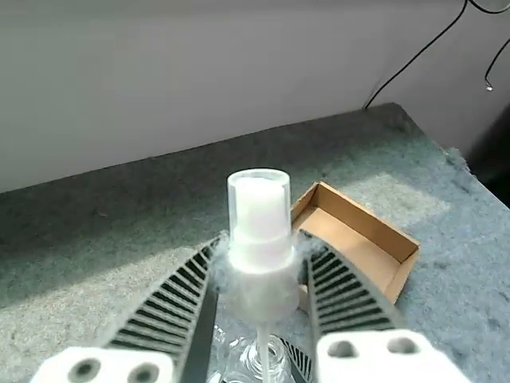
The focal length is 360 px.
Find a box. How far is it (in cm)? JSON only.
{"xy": [376, 246], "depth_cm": 48.9}
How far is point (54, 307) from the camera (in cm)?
37.1
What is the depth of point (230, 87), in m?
0.50
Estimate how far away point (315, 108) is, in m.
0.63
